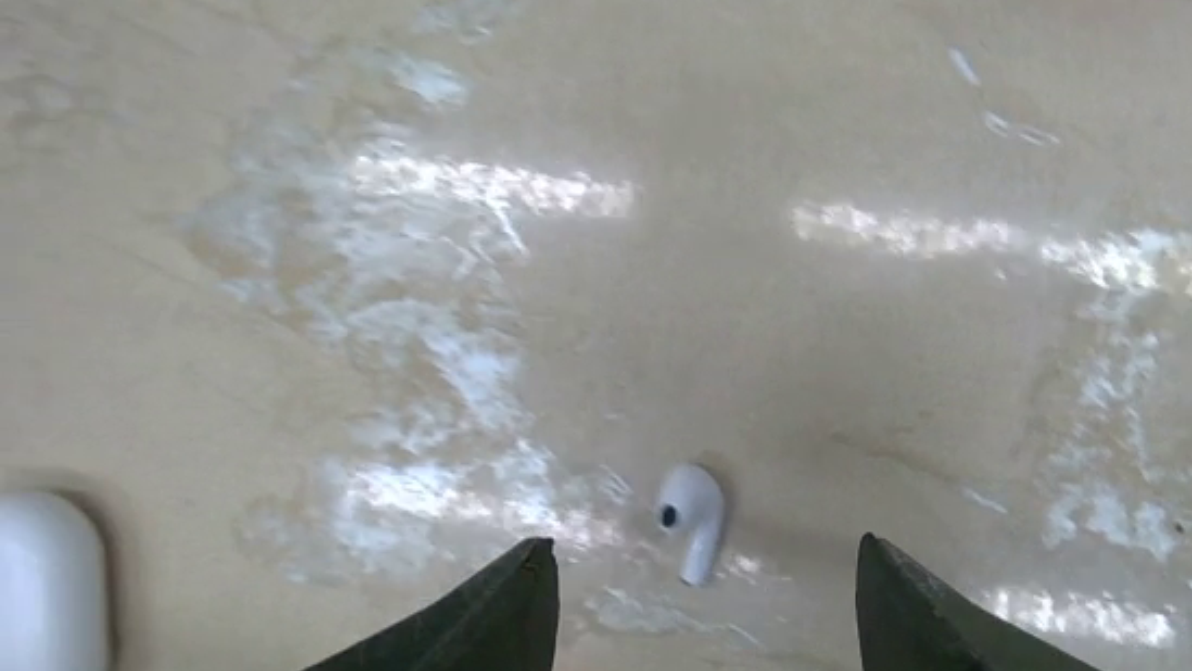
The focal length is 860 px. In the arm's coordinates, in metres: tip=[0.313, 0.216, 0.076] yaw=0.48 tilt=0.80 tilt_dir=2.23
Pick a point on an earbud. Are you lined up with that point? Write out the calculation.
Earbud: pixel (691, 496)
Where the gripper would land if it went straight down: (754, 500)
Error right in the image ≈ -0.016 m
Error up in the image ≈ 0.000 m
Image right, in the arm's axes = (cos(yaw), sin(yaw)) = (cos(0.48), sin(0.48)) = (0.887, 0.462)
Image up, in the arm's axes = (-sin(yaw), cos(yaw)) = (-0.462, 0.887)
Move = error right × image right + error up × image up = -0.016 × (0.887, 0.462) + 0.000 × (-0.462, 0.887) = (-0.014, -0.007) m
Goal = tip + move = (0.313, 0.216) + (-0.014, -0.007) = (0.299, 0.209) m
Length of the move = √((-0.014)² + (-0.007)²) = 0.016 m
Lined up (within 0.02 m)? 0.016 < 0.02, so yes
